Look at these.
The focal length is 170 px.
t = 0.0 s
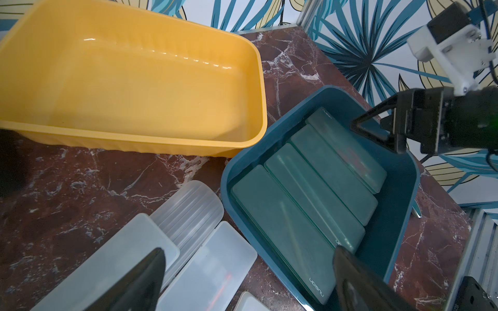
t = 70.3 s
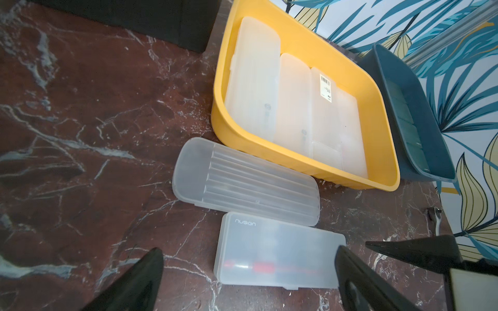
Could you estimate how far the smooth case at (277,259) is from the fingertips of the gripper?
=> 14.6 centimeters
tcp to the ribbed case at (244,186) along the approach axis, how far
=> 12.7 centimeters
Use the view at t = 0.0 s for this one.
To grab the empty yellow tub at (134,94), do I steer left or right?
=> Left
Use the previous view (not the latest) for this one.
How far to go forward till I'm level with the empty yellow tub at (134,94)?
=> 26.3 centimeters
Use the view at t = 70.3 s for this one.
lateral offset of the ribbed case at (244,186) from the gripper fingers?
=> Left 0.4 centimeters
